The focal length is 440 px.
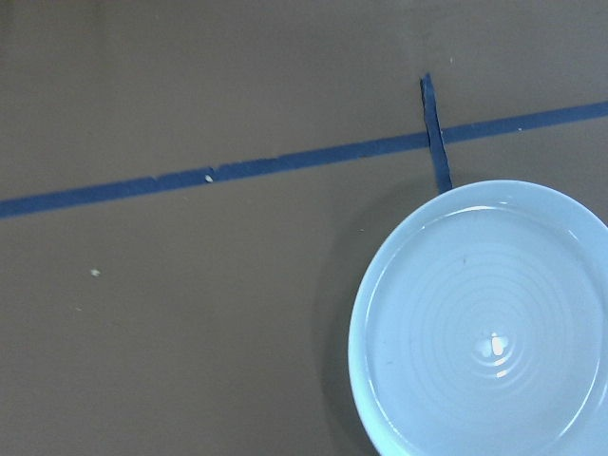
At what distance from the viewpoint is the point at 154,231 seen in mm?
232

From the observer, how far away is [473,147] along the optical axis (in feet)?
0.865

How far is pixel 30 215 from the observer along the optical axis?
22.3 cm

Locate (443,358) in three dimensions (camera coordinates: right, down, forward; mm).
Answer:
(79, 73, 251)

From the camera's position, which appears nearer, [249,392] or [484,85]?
[249,392]

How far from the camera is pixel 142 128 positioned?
23.4cm

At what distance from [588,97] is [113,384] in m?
0.324

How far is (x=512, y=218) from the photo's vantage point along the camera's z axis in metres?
0.258

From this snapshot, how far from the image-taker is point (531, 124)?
270 millimetres

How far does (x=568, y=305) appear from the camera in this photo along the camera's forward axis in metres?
0.263

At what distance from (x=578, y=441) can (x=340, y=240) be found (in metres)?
0.183

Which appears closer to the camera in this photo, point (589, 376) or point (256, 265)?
point (256, 265)

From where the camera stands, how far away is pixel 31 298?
221mm

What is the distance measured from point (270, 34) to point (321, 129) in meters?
0.060

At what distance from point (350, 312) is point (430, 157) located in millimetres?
102

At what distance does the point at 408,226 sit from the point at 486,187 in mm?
51

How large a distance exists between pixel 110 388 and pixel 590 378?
273 mm

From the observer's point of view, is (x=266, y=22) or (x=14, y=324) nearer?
(x=14, y=324)

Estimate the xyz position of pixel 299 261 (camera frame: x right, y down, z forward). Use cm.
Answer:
(-0.3, 1.7, 24.3)

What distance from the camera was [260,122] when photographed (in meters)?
0.244

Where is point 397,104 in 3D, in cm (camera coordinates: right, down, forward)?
(5.4, -7.3, 25.7)
